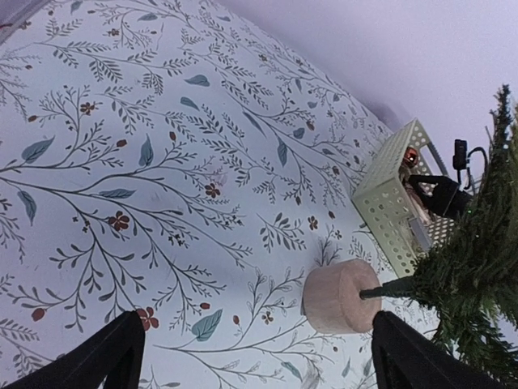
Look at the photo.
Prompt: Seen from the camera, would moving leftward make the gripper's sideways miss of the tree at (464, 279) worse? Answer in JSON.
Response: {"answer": "yes"}

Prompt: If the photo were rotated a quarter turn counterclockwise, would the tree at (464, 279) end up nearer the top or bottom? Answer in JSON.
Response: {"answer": "top"}

